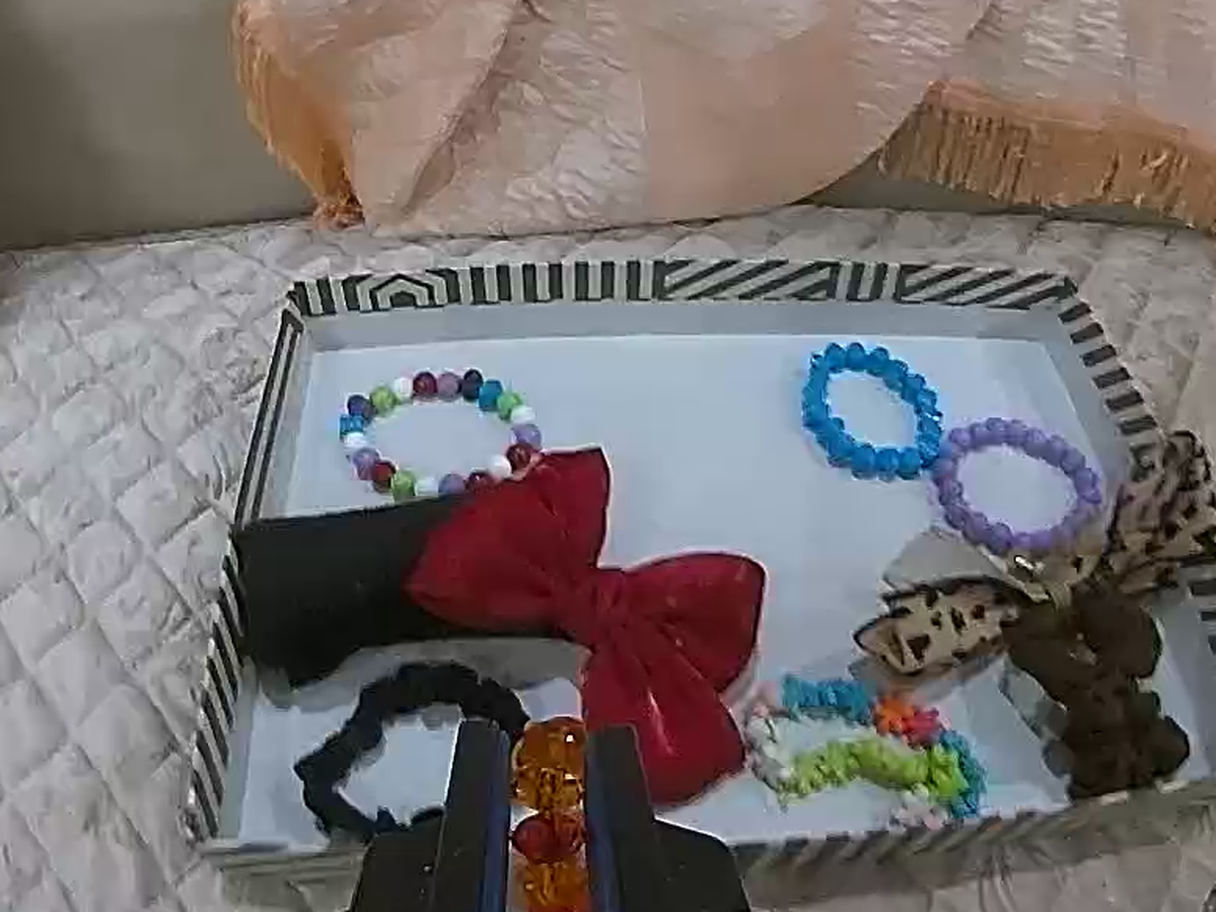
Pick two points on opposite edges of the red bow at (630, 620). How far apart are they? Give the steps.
Physical size ≈ 9.5 cm
Opposite edges: (474, 490), (718, 693)
Size in pixels = √((718 − 474)² + (693 − 490)²) = 317 px
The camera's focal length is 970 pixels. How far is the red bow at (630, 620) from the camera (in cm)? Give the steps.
Distance = focal length × physical size ÷ size in pixels = 970 × 9.5 ÷ 317 = 29.1 cm
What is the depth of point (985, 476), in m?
0.345
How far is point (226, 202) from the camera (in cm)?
49.1
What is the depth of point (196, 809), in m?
0.244
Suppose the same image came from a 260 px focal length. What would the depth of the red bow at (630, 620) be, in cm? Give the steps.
Distance = focal length × physical size ÷ size in pixels = 260 × 9.5 ÷ 317 = 7.8 cm
